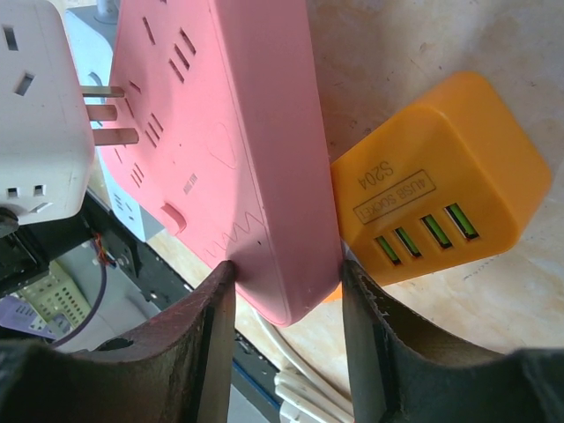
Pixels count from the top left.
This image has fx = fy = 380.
- If you stood facing the lens, would the pink power strip at pixel x=225, y=169 be on your right compared to the orange USB charger at pixel x=442, y=180?
- yes
- Which of the image's two halves, left or right, should you print if you want the orange USB charger at pixel x=442, y=180 out of the print?
- left
